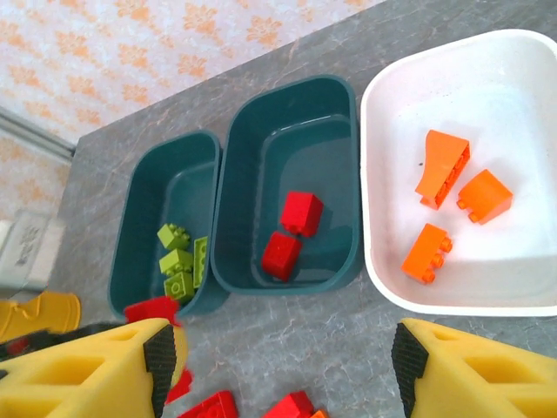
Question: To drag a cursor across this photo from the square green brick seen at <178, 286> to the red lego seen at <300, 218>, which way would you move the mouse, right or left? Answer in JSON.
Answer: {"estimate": "right"}

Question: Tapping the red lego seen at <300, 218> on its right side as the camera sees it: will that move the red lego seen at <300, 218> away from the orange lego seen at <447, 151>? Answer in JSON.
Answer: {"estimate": "yes"}

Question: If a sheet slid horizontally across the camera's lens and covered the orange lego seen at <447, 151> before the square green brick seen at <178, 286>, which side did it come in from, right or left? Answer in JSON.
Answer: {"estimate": "right"}

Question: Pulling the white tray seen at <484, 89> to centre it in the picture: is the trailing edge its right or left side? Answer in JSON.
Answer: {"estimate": "right"}

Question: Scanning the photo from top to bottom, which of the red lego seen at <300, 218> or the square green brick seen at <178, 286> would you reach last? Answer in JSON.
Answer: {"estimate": "the square green brick"}

